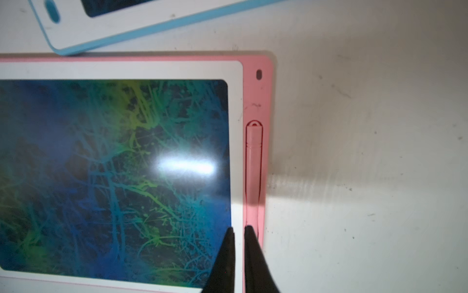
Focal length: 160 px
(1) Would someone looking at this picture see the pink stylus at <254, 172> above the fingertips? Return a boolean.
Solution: true
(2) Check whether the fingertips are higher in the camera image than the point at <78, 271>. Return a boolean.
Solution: true
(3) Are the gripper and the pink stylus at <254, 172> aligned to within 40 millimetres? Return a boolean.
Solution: true
